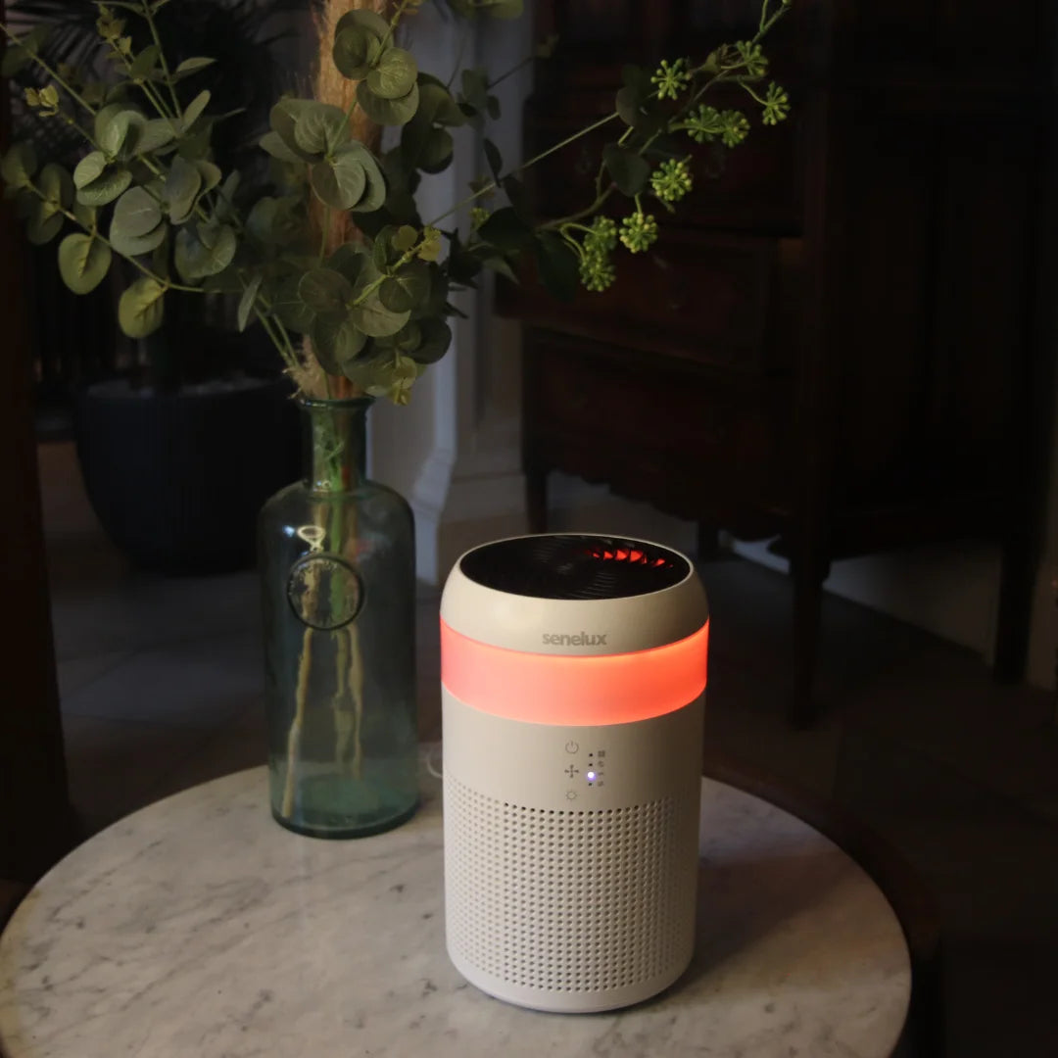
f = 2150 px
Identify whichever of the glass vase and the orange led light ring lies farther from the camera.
The glass vase
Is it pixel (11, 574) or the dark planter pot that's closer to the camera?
Pixel (11, 574)
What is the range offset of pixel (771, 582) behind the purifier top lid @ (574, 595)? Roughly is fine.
~2.2 m
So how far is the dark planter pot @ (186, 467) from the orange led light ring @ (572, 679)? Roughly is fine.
~2.3 m
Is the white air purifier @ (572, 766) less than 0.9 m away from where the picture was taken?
No
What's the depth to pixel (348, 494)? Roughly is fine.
~1.5 m
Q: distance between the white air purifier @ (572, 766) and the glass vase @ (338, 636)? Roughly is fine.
~0.3 m
